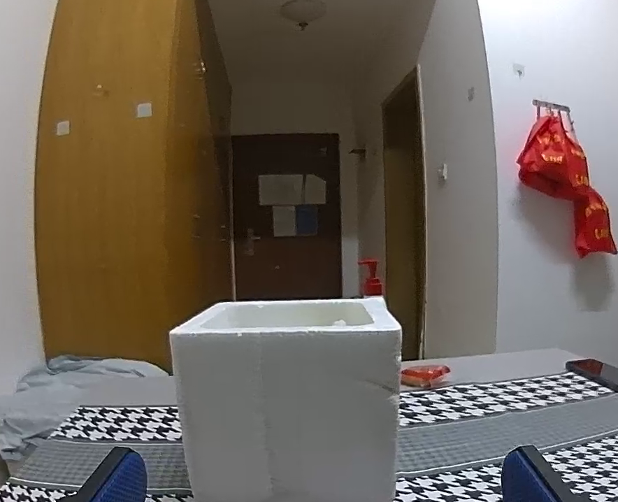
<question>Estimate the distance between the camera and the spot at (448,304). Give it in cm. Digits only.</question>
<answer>206</answer>
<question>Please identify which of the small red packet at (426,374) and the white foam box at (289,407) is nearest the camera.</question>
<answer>white foam box</answer>
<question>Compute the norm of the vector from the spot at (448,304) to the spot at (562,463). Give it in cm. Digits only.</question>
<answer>176</answer>
